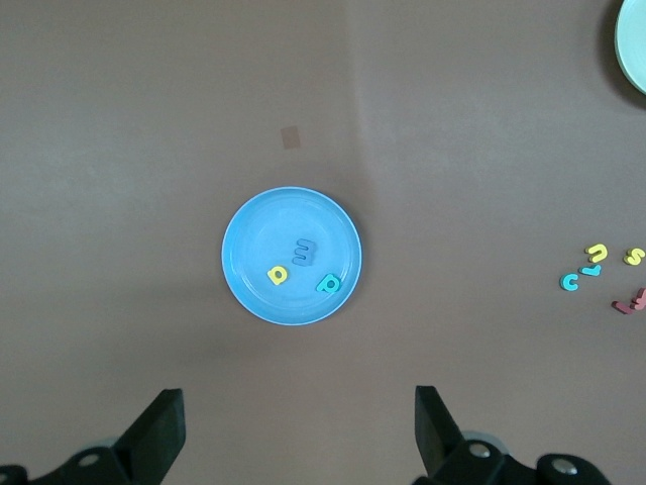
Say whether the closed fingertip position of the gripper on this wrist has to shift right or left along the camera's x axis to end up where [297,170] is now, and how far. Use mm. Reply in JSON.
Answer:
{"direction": "left", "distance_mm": 31}

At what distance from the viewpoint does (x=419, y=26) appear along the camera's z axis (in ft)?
1.755

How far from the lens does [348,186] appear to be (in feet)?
1.844

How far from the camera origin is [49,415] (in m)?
0.613

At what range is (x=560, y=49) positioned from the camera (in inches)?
21.05

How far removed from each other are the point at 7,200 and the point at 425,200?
0.615 metres

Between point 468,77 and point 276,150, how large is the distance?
28.8 cm

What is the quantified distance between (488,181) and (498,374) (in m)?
0.290

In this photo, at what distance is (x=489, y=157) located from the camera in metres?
0.553

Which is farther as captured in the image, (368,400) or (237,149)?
(368,400)

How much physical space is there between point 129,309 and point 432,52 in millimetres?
578

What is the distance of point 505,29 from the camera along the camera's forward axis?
0.533 meters

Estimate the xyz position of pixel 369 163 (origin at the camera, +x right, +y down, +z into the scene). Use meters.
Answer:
(0.062, -0.119, 0.558)

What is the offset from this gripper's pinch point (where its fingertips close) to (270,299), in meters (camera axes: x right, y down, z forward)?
(-0.072, 0.015, 0.412)

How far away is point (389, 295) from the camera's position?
57.9cm

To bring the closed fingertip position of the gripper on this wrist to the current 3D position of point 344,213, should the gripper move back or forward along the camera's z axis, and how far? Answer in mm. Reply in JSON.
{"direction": "forward", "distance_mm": 378}

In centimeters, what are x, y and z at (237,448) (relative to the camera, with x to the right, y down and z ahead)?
(-14.0, 31.7, 61.3)

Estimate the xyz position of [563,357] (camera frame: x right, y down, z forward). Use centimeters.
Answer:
(35.8, 16.6, 58.5)

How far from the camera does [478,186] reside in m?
0.558

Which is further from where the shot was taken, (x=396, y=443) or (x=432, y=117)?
(x=396, y=443)

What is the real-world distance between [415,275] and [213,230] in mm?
303

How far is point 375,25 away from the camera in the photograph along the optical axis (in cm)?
53.6

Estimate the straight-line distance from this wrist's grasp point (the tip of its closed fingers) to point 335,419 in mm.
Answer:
486

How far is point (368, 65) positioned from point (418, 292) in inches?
13.03
